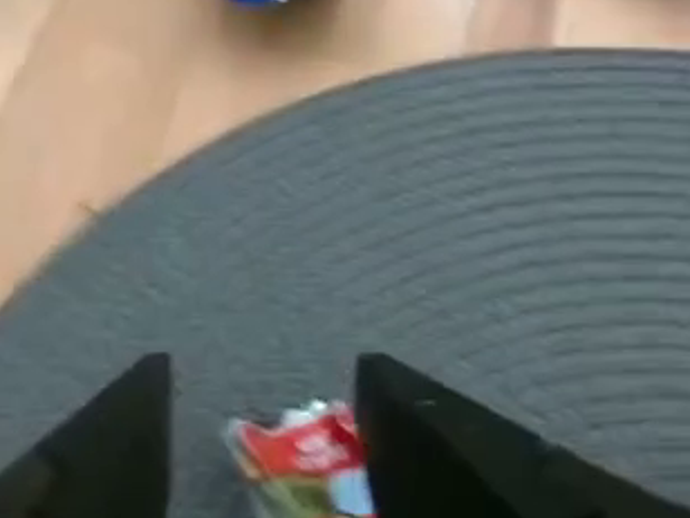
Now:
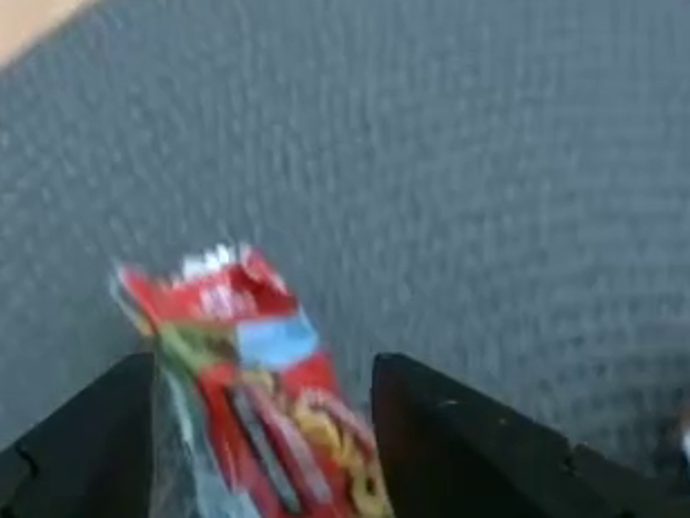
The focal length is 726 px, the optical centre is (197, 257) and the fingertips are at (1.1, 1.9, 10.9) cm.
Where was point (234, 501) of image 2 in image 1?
out of view
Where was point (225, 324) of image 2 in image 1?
[321, 473]
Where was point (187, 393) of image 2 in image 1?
out of view
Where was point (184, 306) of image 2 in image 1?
[285, 451]
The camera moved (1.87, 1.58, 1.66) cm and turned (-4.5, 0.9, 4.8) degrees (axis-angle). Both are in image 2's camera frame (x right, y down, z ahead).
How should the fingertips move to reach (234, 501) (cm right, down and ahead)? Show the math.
Same point in image 1: out of view, so can't triangulate
Depth by eye ~ 11.6 cm
Right of the camera = (x - centre x) * depth / focal length = (234 - 197) * 11.6 / 726 = 0.6 cm
Down from the camera = (y - centre y) * depth / focal length = (501 - 257) * 11.6 / 726 = 3.9 cm
From the fingertips = (right, down, depth) - fingertips = (0.6, 3.9, 11.6) - (1.1, 1.9, 10.9) = (-0.5, 2.0, 0.7) cm
Between the fingers? no
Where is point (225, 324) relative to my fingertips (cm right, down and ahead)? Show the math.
Same point in image 1: (321, 473)
Lens distortion: small
Without the rotation = (321, 473) rotated by (4.5, -0.9, -4.8) degrees = (322, 401)
Disparity in x = 322 - 225 = 97 px
Pixels from centre = 322 - 197 = 125 px
Depth = (focal length * move right - pixels from centre * move ahead) / disparity = (726 * 1.87 - 125 * 1.66) / 97 = (1357.62 - 207.5) / 97 = 1150.12 / 97 = 11.9 cm
Right of the camera = (x - centre x) * depth / focal length = (225 - 197) * 11.9 / 726 = 0.5 cm
Down from the camera = (y - centre y) * depth / focal length = (324 - 257) * 11.9 / 726 = 1.1 cm
From the fingertips = (right, down, depth) - fingertips = (0.5, 1.1, 11.9) - (1.1, 1.9, 10.9) = (-0.6, -0.8, 1.0) cm
Between the fingers? maybe
